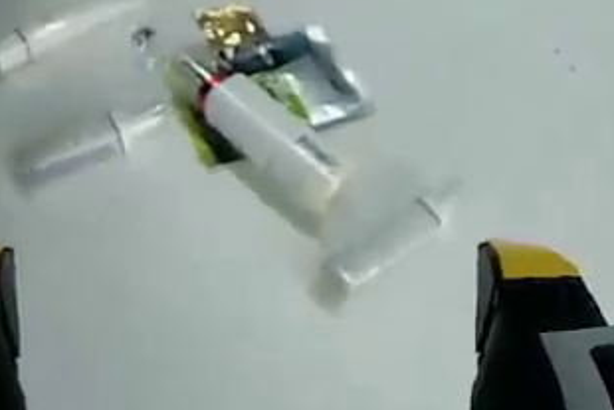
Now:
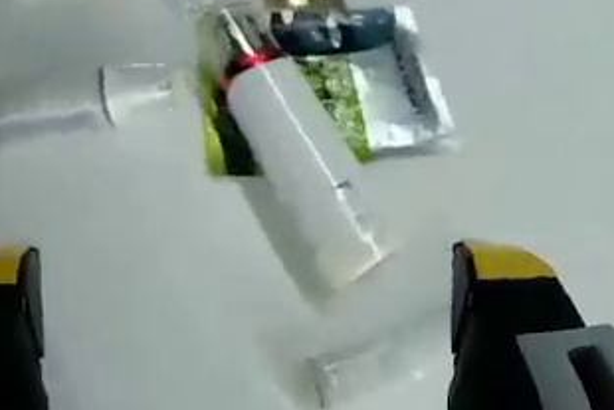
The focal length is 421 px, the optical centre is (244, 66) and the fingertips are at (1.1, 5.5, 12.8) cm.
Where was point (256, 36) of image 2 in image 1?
[213, 67]
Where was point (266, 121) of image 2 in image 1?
[237, 117]
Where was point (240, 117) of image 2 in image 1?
[217, 125]
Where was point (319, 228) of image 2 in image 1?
[294, 174]
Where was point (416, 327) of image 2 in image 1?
[391, 223]
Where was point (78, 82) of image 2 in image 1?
[93, 124]
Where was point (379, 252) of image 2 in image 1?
[336, 179]
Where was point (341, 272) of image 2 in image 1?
[318, 201]
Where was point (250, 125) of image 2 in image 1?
[226, 128]
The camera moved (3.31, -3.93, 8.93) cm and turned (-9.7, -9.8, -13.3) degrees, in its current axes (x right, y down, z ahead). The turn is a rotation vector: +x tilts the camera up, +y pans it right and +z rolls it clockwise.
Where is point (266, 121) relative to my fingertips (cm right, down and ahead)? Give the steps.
Same point in image 1: (237, 117)
Lens distortion: small
With the camera's turn undone = (237, 117) rotated by (9.7, 9.8, 13.3) degrees = (305, 51)
Shift in y = 51 − 121 = -70 px
Pixels from centre = 51 − 66 = -15 px
Depth = (focal length × move down − pixels from centre × move ahead) ÷ shift = (421 × (-3.93) − (-15) × 8.93) ÷ (-70) = (-1654.53 − (-133.95)) ÷ (-70) = -1520.58 ÷ (-70) = 21.7 cm
Right of the camera = (x − centre x) × depth ÷ focal length = (266 − 244) × 21.7 ÷ 421 = 1.1 cm
Down from the camera = (y − centre y) × depth ÷ focal length = (121 − 66) × 21.7 ÷ 421 = 2.8 cm
Offset = (right, down, depth) − fingertips = (1.1, 2.8, 21.7) − (1.1, 5.5, 12.8) = (0.0, -2.7, 8.9) cm
Would closing now pinch that exact spot? no
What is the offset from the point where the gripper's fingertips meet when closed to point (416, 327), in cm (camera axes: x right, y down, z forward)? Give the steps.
Same point in image 1: (391, 223)
Lens distortion: too large to triangulate
Depth by eye ≈ 16.2 cm
Right of the camera ≈ 8.3 cm
Down from the camera ≈ 12.6 cm
Offset = (right, down, depth) − fingertips = (8.3, 12.6, 16.2) − (1.1, 5.5, 12.8) = (7.2, 7.1, 3.4) cm
Would closing now pinch that exact spot? no
